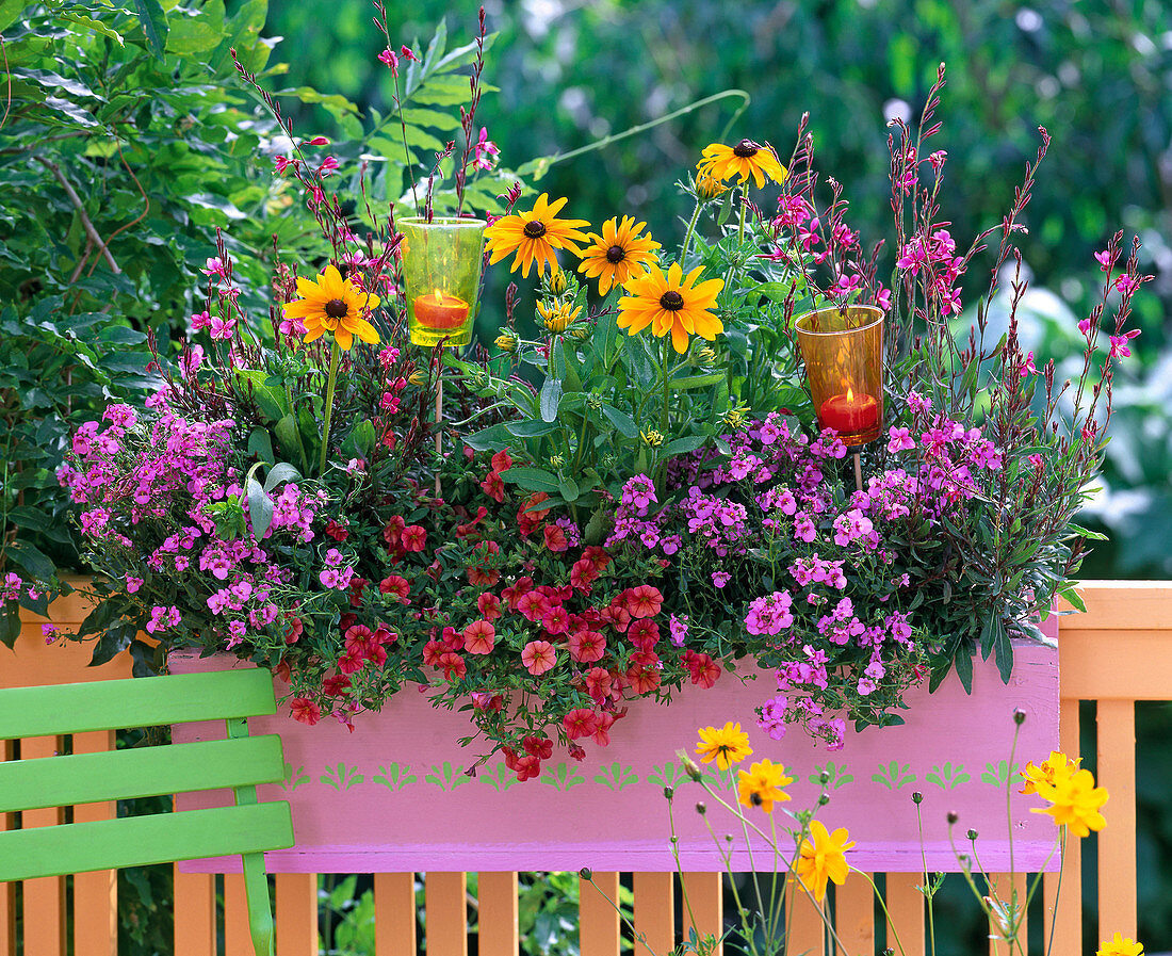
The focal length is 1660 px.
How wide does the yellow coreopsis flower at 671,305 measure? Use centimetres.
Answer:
8cm
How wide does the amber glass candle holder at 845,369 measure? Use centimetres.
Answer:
7cm
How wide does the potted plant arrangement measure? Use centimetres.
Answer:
102cm
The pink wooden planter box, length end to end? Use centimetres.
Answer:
83cm
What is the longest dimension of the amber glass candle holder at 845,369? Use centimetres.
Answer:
13cm
